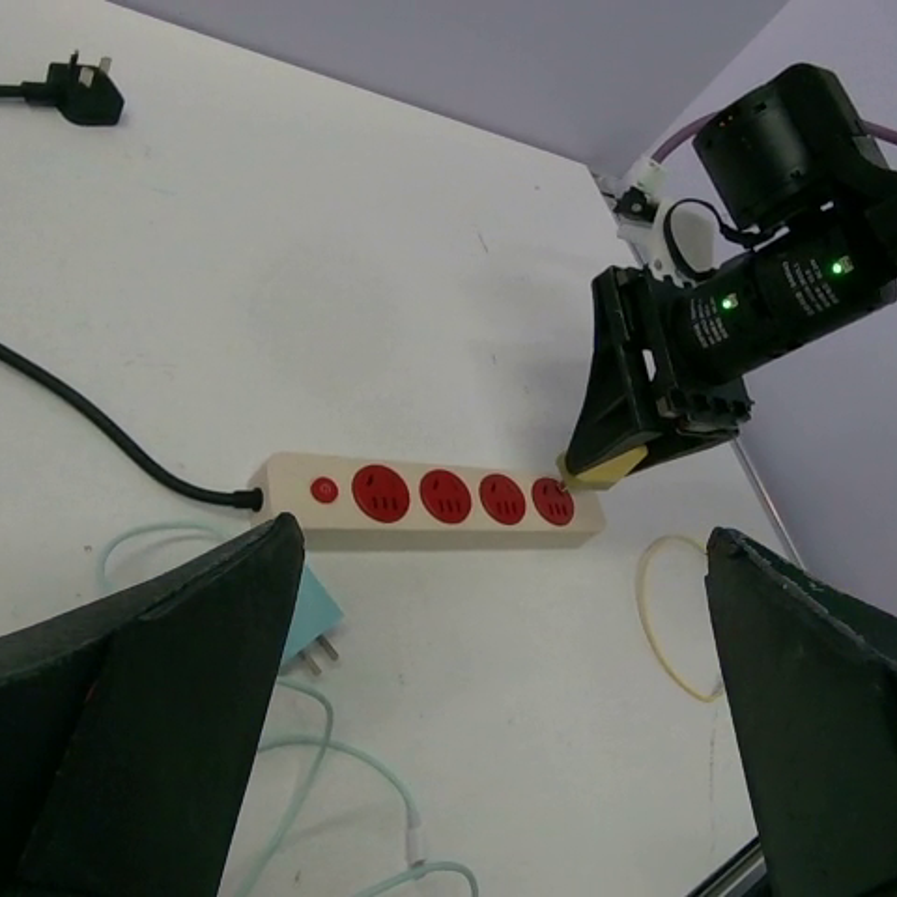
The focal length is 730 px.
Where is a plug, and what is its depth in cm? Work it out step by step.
Location: (83, 92)
Edge pixels: (68, 120), (79, 63)
Span in the image = √((79 - 68)² + (120 - 63)²) = 58 px
True span ≈ 3.5 cm
Distance from the camera = focal length × true span / span in the image = 730 × 3.5 / 58 = 44.1 cm
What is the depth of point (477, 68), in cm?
70.4
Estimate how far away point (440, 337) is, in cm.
56.6
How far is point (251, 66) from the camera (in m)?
0.585
